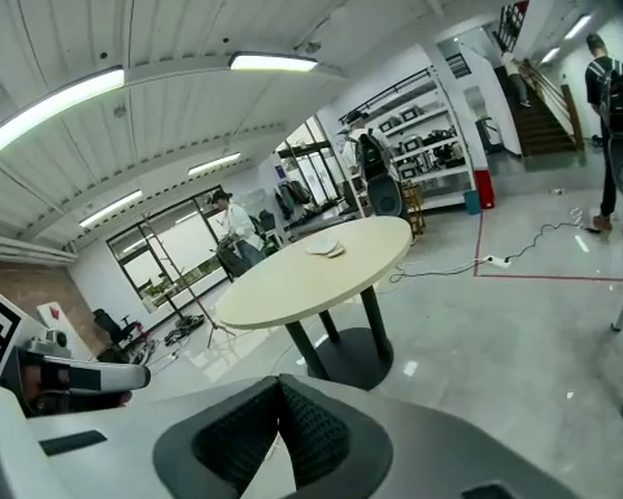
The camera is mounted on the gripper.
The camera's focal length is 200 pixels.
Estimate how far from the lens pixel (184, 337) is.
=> approximately 2.52 metres
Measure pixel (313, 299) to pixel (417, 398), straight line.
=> approximately 0.81 metres
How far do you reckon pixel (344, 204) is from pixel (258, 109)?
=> approximately 2.60 metres
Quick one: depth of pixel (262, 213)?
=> approximately 4.07 metres
